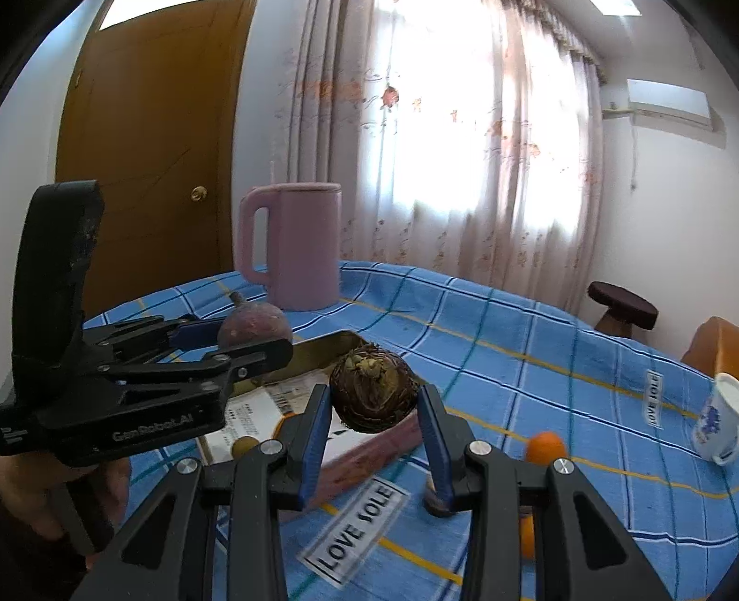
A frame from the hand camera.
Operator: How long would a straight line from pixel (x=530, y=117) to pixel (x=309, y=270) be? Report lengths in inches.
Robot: Estimated: 63.0 inches.
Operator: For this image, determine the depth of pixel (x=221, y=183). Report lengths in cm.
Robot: Roughly 94.2 centimeters from the viewpoint.
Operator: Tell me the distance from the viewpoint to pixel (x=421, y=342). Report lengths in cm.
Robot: Roughly 40.6 centimeters from the viewpoint.
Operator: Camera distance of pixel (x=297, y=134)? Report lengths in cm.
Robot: It's about 87.9 centimeters away.
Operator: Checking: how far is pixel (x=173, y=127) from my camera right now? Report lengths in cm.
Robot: Depth: 73.6 centimeters.
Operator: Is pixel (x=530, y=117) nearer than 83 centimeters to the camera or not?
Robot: no
